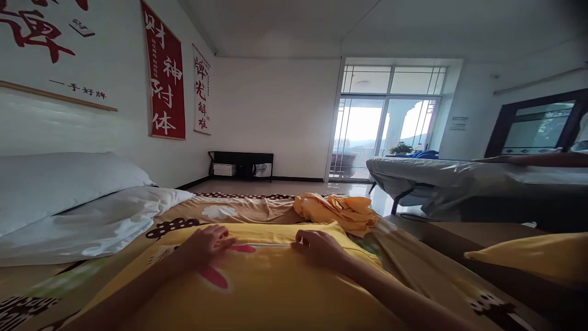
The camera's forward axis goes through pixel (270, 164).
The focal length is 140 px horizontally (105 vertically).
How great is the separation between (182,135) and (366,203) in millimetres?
2113

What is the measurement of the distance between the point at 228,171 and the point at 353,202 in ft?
7.03

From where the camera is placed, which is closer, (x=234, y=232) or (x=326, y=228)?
(x=234, y=232)

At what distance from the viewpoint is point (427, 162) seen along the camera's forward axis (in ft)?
3.42

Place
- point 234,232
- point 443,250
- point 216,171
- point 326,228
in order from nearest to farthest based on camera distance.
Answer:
point 234,232 → point 326,228 → point 443,250 → point 216,171

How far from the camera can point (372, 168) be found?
164.2cm

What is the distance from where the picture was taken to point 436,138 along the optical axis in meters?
3.11

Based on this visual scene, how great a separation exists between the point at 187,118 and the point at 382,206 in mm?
8899

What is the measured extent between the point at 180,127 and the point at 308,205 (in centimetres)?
194.8

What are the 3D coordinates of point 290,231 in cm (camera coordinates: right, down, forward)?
(6.0, 26.6, 42.8)

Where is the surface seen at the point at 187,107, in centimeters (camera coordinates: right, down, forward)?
(-109.8, -101.7, 188.7)

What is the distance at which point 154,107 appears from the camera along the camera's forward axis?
1.42 meters

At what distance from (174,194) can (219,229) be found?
2.328 ft

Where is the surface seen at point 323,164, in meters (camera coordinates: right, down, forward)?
(1.041, -0.018, 2.768)

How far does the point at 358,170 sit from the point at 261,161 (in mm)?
2515

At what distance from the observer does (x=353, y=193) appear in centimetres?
323.9

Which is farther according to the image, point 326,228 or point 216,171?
point 216,171

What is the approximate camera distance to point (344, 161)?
3200mm

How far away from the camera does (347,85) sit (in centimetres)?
260.8

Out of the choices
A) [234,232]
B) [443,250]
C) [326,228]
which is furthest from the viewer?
[443,250]

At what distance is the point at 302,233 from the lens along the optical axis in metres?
0.33

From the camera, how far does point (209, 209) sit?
0.82 m

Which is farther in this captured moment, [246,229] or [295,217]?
[295,217]
